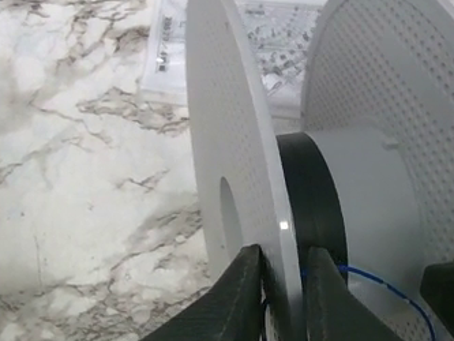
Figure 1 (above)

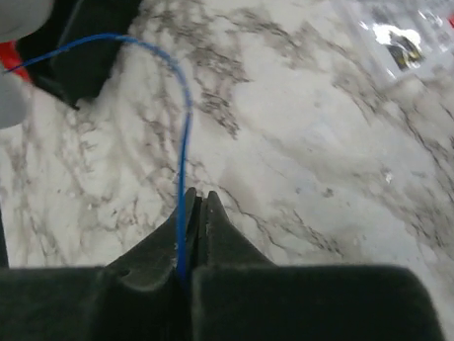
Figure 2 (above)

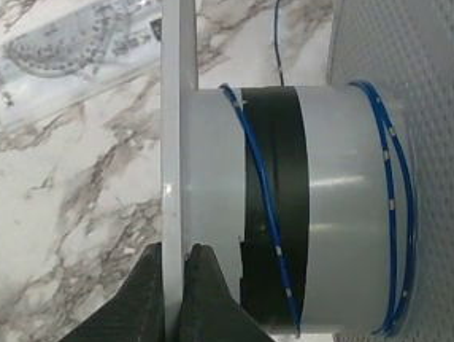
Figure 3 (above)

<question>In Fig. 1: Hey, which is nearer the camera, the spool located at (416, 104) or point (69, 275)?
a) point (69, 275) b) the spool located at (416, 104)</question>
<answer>b)</answer>
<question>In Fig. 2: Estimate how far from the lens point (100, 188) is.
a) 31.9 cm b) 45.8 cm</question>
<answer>b)</answer>
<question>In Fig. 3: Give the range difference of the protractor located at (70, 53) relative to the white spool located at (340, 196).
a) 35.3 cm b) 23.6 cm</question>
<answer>a)</answer>
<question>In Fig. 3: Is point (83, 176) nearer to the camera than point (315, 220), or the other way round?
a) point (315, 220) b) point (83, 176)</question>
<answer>a)</answer>
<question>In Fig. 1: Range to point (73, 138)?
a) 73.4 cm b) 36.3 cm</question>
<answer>b)</answer>
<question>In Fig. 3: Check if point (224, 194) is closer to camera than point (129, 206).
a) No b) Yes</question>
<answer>b)</answer>
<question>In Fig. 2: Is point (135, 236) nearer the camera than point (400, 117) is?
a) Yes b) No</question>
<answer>b)</answer>
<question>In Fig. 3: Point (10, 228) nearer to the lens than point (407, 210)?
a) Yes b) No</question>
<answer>b)</answer>
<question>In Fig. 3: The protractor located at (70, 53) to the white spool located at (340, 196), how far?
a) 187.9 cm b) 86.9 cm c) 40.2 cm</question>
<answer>c)</answer>
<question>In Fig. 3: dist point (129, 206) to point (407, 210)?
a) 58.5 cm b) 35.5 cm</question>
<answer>b)</answer>
